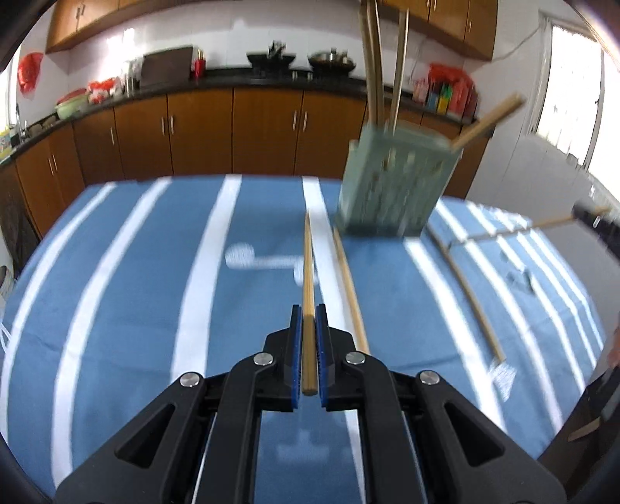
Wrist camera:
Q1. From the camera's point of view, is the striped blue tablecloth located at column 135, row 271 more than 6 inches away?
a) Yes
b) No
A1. a)

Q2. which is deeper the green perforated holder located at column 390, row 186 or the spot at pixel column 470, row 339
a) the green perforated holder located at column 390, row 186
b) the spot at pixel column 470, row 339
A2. a)

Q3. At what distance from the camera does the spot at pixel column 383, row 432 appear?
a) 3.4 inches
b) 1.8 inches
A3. b)

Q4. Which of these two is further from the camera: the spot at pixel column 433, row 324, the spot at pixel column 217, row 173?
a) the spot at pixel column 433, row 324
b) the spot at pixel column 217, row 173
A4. b)

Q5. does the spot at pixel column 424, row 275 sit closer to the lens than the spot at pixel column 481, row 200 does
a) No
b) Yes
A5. b)

